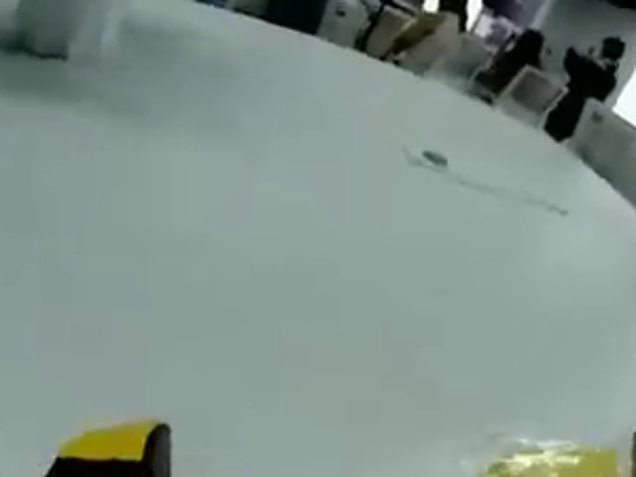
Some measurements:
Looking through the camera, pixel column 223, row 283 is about 9.2 in away.
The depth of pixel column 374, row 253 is 12.2 in.
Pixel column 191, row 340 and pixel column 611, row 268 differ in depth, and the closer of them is pixel column 191, row 340.
